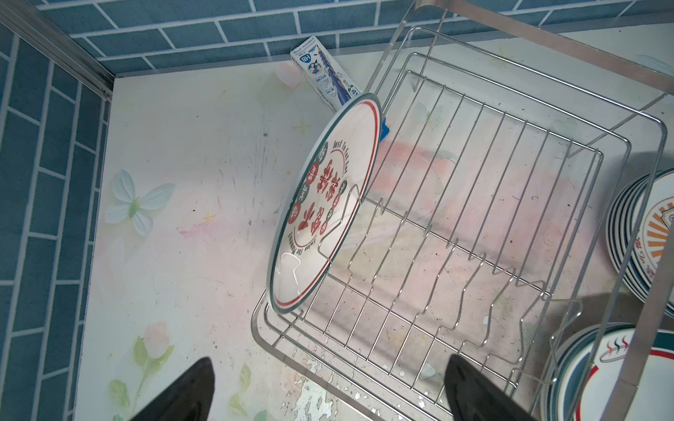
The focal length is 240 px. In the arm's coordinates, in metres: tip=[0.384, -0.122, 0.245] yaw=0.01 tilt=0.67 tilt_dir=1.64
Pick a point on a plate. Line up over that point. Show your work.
Plate: pixel (333, 176)
Going straight down, the gripper lands at: (333, 306)
Offset right in the image ≈ 0.003 m
Offset up in the image ≈ 0.119 m
Image right, in the arm's axes = (cos(yaw), sin(yaw)) = (cos(0.01), sin(0.01)) = (1.000, 0.010)
Image up, in the arm's axes = (-sin(yaw), cos(yaw)) = (-0.010, 1.000)
Move = offset right × image right + offset up × image up = 0.003 × (1.000, 0.010) + 0.119 × (-0.010, 1.000) = (0.002, 0.119) m
Goal = tip + move = (0.384, -0.122) + (0.002, 0.119) = (0.386, -0.003) m
Length of the move = √(0.002² + 0.119²) = 0.119 m
Already lined up (within 0.02 m)? 0.119 ≥ 0.02, so no
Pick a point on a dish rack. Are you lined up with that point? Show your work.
Dish rack: pixel (460, 266)
Going straight down, the gripper lands at: (333, 306)
Offset right in the image ≈ 0.173 m
Offset up in the image ≈ 0.048 m
Image right, in the arm's axes = (cos(yaw), sin(yaw)) = (cos(0.01), sin(0.01)) = (1.000, 0.010)
Image up, in the arm's axes = (-sin(yaw), cos(yaw)) = (-0.010, 1.000)
Move = offset right × image right + offset up × image up = 0.173 × (1.000, 0.010) + 0.048 × (-0.010, 1.000) = (0.173, 0.050) m
Goal = tip + move = (0.384, -0.122) + (0.173, 0.050) = (0.557, -0.072) m
Length of the move = √(0.173² + 0.050²) = 0.180 m
Lined up (within 0.02 m)? 0.180 ≥ 0.02, so no
